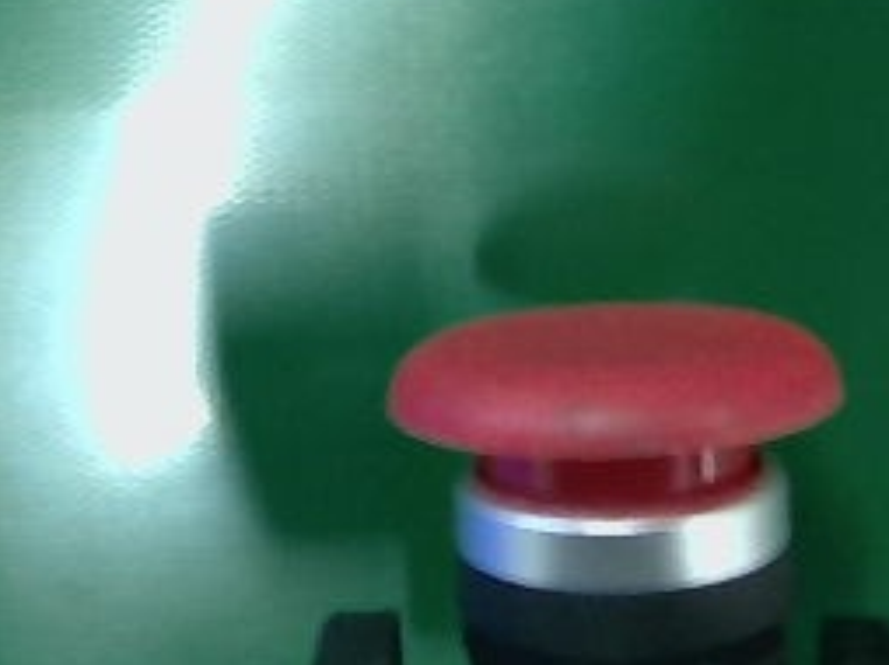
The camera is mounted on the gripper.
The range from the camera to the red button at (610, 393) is 136 mm.
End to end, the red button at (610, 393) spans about 40 mm.
